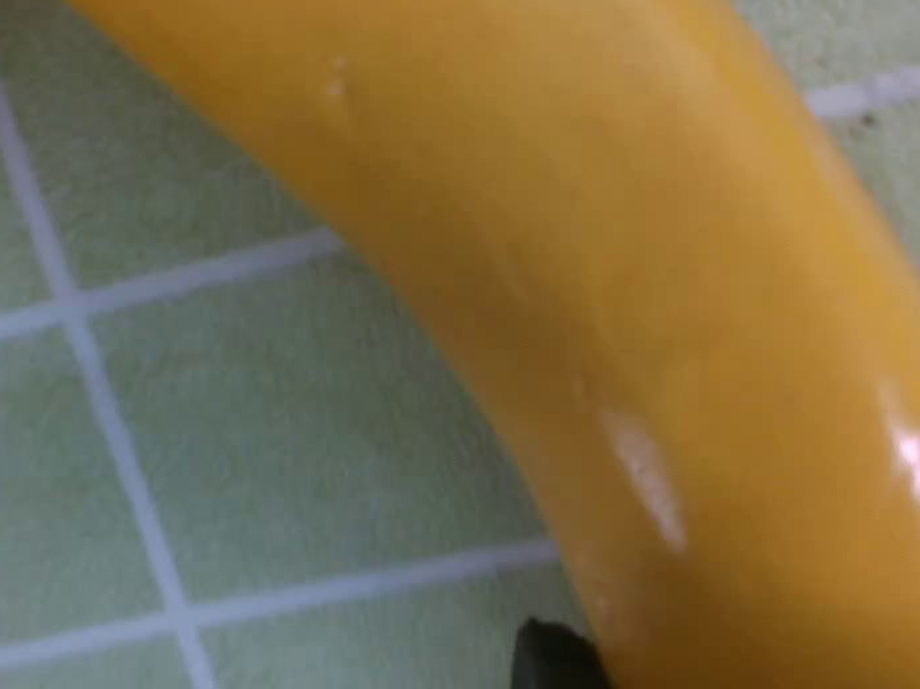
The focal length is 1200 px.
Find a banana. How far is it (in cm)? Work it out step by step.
Position in the image: (629, 323)
Edge pixels: (481, 408), (825, 136)
Apparent size = √((825 - 481)² + (408 - 136)²) = 439 px
Real size ≈ 3.1 cm
Distance = focal length × real size / apparent size = 1200 × 3.1 / 439 = 8.5 cm
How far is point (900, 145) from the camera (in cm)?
11.5
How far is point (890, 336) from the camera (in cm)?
8.2
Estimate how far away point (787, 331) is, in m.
0.081
